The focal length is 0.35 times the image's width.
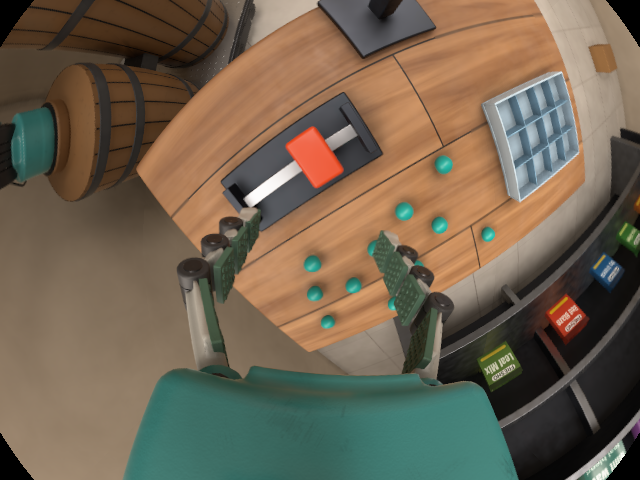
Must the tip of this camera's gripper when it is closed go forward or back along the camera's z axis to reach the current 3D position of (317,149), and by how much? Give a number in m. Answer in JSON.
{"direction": "forward", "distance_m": 0.051}

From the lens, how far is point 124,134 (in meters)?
0.345

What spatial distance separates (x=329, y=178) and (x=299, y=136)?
0.166ft

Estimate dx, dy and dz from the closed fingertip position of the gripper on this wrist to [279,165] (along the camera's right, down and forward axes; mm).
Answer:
(-48, -90, 106)

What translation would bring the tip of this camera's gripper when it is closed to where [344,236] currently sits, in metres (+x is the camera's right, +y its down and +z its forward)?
(0.035, -0.006, 0.170)

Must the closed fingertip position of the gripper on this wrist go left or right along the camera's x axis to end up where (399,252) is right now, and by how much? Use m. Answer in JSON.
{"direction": "right", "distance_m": 0.050}

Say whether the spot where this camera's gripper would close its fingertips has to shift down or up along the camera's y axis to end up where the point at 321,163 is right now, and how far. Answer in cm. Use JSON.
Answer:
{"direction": "up", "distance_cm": 7.4}

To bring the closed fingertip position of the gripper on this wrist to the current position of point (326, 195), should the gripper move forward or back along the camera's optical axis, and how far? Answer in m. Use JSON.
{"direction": "forward", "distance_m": 0.142}

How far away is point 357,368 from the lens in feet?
5.996

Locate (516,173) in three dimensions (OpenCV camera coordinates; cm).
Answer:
(31.9, -10.8, 25.5)

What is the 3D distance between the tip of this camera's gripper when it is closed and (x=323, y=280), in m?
0.217

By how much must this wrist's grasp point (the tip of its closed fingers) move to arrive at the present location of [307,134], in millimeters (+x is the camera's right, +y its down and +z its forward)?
(-11, -99, 45)

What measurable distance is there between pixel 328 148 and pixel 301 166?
31mm

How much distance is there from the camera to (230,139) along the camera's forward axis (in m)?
0.255

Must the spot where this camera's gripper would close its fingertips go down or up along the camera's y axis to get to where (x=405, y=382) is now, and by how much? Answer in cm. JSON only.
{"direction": "down", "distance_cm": 3.5}

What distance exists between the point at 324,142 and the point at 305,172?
0.114ft

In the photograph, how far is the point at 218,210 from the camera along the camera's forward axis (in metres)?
0.301

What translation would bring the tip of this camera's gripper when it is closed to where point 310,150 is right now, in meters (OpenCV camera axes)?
(-0.009, -0.086, 0.052)

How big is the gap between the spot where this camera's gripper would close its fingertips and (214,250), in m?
0.071

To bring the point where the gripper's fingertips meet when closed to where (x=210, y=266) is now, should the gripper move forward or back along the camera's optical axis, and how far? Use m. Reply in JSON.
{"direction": "back", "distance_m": 0.056}
